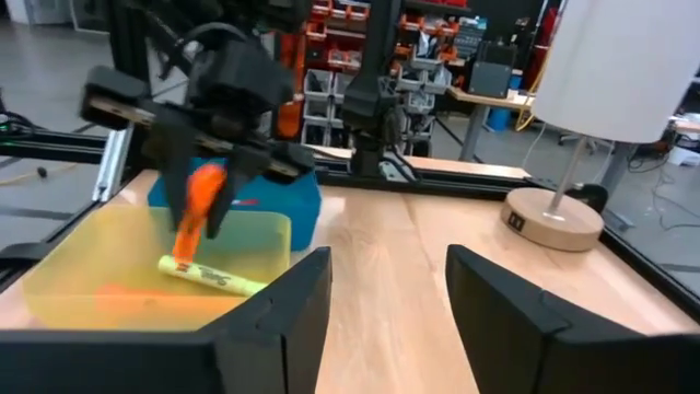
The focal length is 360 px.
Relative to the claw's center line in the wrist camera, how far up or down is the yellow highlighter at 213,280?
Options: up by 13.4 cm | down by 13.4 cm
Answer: down by 13.4 cm
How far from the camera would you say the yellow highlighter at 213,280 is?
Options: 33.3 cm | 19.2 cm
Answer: 33.3 cm
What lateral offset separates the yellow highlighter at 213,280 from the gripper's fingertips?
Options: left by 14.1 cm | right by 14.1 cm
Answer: left by 14.1 cm
